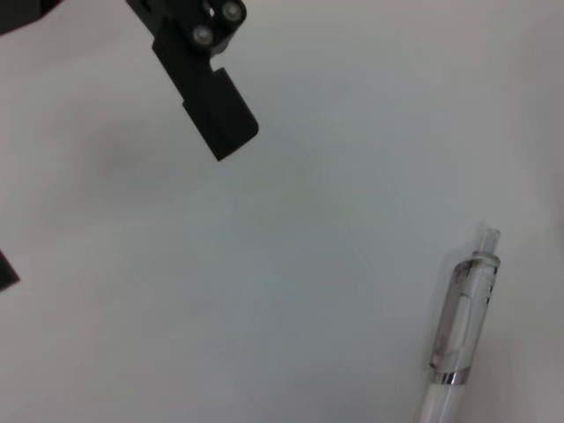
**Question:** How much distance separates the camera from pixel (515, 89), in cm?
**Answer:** About 24.2 centimetres.

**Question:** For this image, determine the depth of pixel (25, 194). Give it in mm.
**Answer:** About 232 millimetres.

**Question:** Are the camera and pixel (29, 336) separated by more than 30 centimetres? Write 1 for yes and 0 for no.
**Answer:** 0

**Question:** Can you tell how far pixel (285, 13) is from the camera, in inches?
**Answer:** About 10.4 inches.

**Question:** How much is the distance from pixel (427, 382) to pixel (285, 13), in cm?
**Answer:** About 18.1 centimetres.

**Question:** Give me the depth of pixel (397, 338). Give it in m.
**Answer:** About 0.201 metres.

